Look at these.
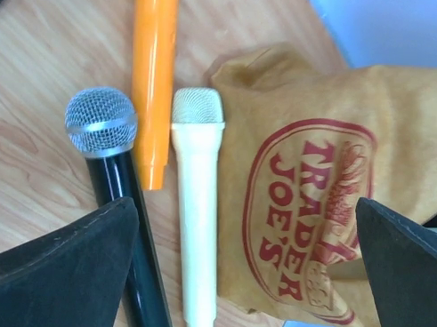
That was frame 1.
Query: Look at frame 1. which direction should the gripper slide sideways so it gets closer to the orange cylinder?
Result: left
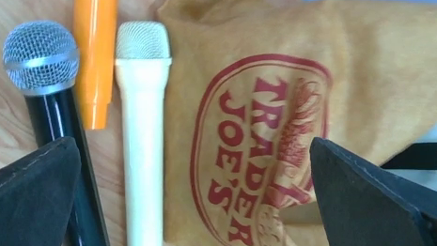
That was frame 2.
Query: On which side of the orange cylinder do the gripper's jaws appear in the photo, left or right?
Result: right
